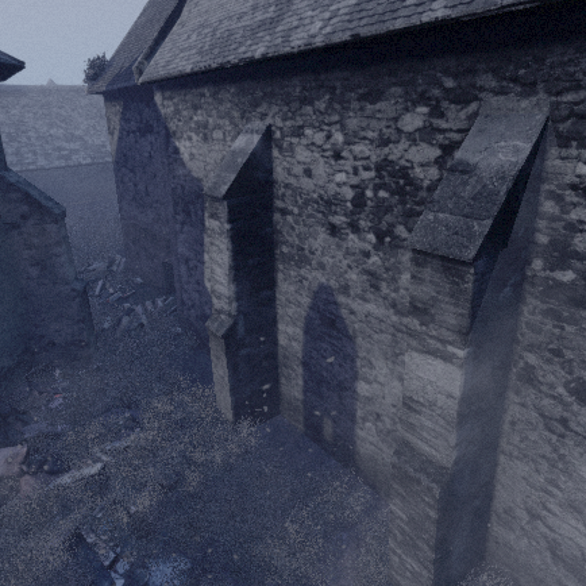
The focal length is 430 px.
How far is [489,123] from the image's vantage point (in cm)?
433

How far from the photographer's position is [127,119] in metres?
13.4

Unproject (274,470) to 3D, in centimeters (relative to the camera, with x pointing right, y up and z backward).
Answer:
(-32, -286, -757)

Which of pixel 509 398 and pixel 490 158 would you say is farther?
pixel 509 398

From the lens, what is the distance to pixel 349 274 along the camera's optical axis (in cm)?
666

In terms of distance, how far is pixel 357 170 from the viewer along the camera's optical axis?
593 cm

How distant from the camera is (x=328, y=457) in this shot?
27.5 feet

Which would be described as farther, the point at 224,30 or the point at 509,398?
the point at 224,30

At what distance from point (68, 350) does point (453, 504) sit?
9093mm

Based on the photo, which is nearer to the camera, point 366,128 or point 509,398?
point 509,398

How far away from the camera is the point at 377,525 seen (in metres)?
7.13

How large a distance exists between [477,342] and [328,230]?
3022 mm

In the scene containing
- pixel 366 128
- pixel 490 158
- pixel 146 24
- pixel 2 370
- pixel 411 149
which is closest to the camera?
pixel 490 158

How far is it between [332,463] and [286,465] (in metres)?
0.82

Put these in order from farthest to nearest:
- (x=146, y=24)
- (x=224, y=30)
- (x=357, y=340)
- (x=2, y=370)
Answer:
(x=146, y=24)
(x=2, y=370)
(x=224, y=30)
(x=357, y=340)

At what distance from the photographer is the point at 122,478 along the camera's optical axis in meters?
7.44

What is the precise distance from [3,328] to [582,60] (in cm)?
1096

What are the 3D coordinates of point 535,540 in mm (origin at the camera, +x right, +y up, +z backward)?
(2797, -2815, -5587)

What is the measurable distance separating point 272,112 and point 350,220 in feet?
7.81

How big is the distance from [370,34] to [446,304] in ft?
10.1

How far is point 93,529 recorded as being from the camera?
6.89m

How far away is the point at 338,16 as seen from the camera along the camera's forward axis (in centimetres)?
511

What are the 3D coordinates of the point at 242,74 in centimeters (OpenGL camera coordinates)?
(-90, 392, -725)
